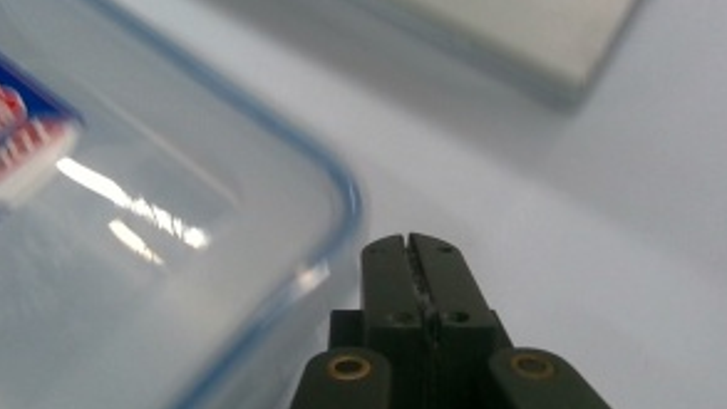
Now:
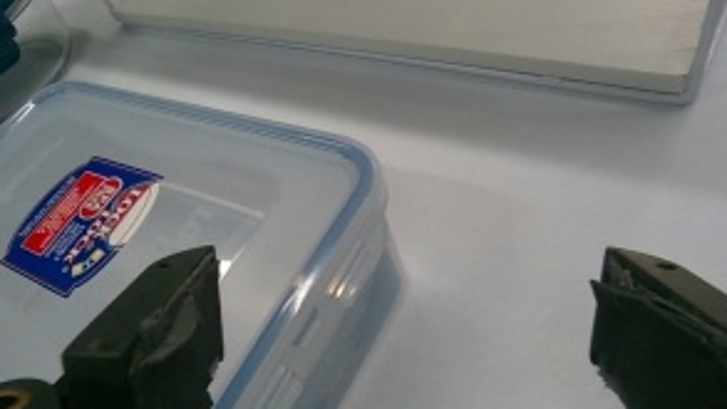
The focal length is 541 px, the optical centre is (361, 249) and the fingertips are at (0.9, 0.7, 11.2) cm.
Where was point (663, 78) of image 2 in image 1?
[566, 73]
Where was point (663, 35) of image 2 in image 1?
[576, 32]
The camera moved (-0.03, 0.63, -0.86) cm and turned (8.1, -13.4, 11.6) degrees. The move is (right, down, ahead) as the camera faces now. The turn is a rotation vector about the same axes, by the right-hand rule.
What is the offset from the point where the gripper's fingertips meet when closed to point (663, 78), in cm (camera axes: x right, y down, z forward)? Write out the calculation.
In image 1: (566, 73)
Lens distortion: small, but the parallax is too slight for a reliable depth
Depth by eye ≈ 22.4 cm
Right of the camera ≈ 12.6 cm
Down from the camera ≈ -7.2 cm
Offset = (right, down, depth) − fingertips = (12.6, -7.2, 22.4) − (0.9, 0.7, 11.2) = (11.7, -7.9, 11.2) cm
Between the fingers? no
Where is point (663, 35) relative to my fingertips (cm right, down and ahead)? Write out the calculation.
In image 1: (576, 32)
Lens distortion: small, but the parallax is too slight for a reliable depth
Depth by eye ≈ 23.4 cm
Right of the camera ≈ 13.2 cm
Down from the camera ≈ -9.4 cm
Offset = (right, down, depth) − fingertips = (13.2, -9.4, 23.4) − (0.9, 0.7, 11.2) = (12.3, -10.1, 12.2) cm
Between the fingers? no
